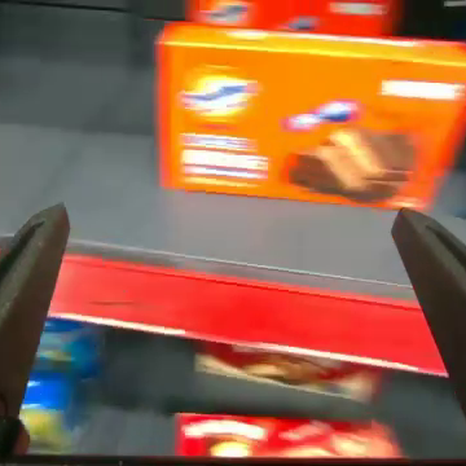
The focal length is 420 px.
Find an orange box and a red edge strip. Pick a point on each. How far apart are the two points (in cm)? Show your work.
Orange box: at (307, 117), depth ~ 26.0 cm
Red edge strip: at (363, 329), depth ~ 24.5 cm
Difference in the image plane ~ 13.1 cm
Depth difference = 26.0 - 24.5 = 1.5 cm
Total distance = sqrt(difference in the image plane**2 + depth difference**2) = sqrt(13.1**2 + 1.5**2) = 13.2 cm
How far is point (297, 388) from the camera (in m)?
0.638
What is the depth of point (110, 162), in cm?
33.3
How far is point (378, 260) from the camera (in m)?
0.255
